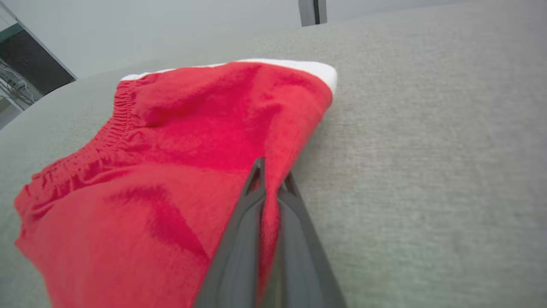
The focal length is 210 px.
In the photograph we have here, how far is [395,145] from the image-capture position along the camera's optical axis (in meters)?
0.11

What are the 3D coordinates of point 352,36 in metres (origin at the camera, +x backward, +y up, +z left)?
(-0.212, 0.118, -0.083)

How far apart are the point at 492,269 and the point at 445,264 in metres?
0.02

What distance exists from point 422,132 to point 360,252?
0.248 feet

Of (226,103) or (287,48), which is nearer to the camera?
(226,103)

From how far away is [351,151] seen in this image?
0.390 feet

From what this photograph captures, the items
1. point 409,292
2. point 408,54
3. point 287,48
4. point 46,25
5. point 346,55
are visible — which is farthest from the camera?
point 46,25

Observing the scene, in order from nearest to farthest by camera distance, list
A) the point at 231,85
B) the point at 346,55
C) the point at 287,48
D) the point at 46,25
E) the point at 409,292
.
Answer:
the point at 409,292, the point at 231,85, the point at 346,55, the point at 287,48, the point at 46,25

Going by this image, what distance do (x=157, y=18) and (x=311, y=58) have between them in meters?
0.60

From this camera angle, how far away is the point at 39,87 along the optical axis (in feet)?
4.27

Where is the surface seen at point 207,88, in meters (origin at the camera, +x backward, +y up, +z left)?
(-0.121, 0.036, 0.037)

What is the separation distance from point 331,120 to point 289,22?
19.41 inches

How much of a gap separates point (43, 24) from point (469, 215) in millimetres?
1150

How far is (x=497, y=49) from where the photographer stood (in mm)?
145

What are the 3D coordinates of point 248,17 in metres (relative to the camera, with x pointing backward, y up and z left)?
(-0.533, 0.343, 0.060)

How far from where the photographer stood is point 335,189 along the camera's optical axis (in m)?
0.11

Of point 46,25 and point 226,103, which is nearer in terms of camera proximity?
point 226,103

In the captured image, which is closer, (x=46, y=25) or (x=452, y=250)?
(x=452, y=250)

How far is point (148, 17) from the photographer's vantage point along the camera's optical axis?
1.913 feet

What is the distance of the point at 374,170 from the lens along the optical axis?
4.27 inches

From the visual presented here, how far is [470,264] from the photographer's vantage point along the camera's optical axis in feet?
0.25

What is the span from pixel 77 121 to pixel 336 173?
31.6 cm

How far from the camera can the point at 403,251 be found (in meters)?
0.08
